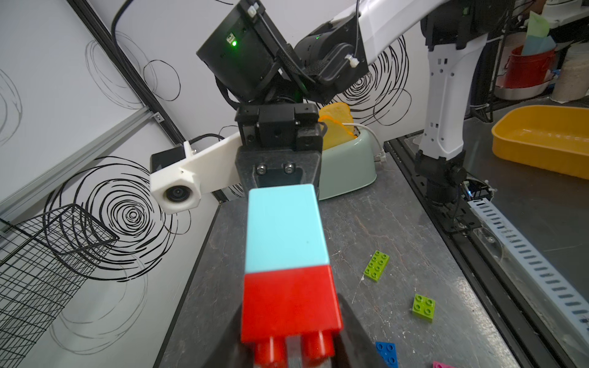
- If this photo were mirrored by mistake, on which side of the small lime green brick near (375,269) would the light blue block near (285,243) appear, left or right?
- right
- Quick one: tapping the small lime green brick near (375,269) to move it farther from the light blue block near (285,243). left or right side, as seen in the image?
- left
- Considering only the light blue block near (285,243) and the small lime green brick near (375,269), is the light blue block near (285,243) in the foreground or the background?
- the foreground
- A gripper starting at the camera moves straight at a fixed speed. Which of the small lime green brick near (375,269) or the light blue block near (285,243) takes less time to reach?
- the light blue block
